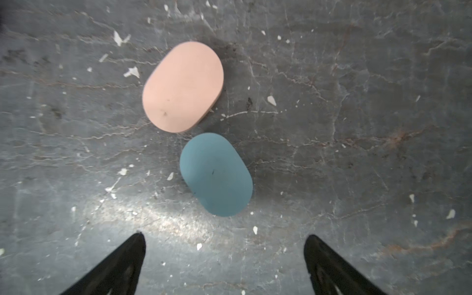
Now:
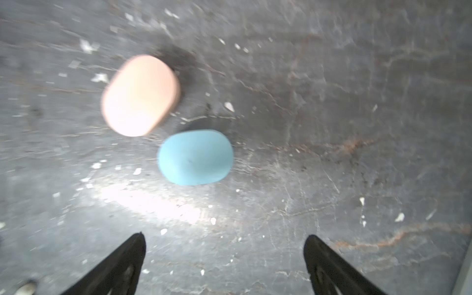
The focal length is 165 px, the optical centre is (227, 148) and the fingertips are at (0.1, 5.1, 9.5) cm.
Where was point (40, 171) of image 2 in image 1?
[56, 181]
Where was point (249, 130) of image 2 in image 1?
[293, 125]
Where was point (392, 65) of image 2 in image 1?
[431, 54]
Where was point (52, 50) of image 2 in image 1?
[79, 43]
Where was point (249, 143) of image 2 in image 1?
[293, 139]
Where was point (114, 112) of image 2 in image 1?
[154, 105]
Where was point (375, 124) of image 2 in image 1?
[419, 115]
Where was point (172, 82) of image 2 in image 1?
[221, 70]
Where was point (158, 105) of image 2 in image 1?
[206, 95]
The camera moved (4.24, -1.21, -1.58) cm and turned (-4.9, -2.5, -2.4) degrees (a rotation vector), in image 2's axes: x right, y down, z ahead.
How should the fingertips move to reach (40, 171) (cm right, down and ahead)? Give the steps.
Same point in image 1: (56, 181)
Lens distortion: small
Without the rotation = (56, 181) rotated by (4.9, 2.5, 2.4) degrees = (71, 159)
Shift in x = 71 - 40 = 31 px
Pixels from centre = 71 - 227 = -156 px
Depth = (focal length * move right - pixels from centre * move ahead) / shift = (165 * 4.24 - (-156) * (-1.58)) / 31 = (699.6 - 246.48) / 31 = 453.12 / 31 = 14.6 cm
Right of the camera = (x - centre x) * depth / focal length = (40 - 227) * 14.6 / 165 = -16.5 cm
Down from the camera = (y - centre y) * depth / focal length = (171 - 148) * 14.6 / 165 = 2.0 cm
Offset = (right, down, depth) - fingertips = (-16.5, 2.0, 14.6) - (0.1, 5.1, 9.5) = (-16.6, -3.1, 5.1) cm
Would the fingertips close on that exact spot? no
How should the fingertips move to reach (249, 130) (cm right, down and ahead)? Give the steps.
Same point in image 1: (293, 125)
Lens distortion: small
Without the rotation = (293, 125) rotated by (4.9, 2.5, 2.4) degrees = (304, 113)
Shift in x = 304 - 249 = 55 px
Pixels from centre = 304 - 227 = 77 px
Depth = (focal length * move right - pixels from centre * move ahead) / shift = (165 * 4.24 - 77 * (-1.58)) / 55 = (699.6 - (-121.66)) / 55 = 821.26 / 55 = 14.9 cm
Right of the camera = (x - centre x) * depth / focal length = (249 - 227) * 14.9 / 165 = 2.0 cm
Down from the camera = (y - centre y) * depth / focal length = (130 - 148) * 14.9 / 165 = -1.6 cm
Offset = (right, down, depth) - fingertips = (2.0, -1.6, 14.9) - (0.1, 5.1, 9.5) = (1.9, -6.7, 5.4) cm
Would the fingertips close on that exact spot? no
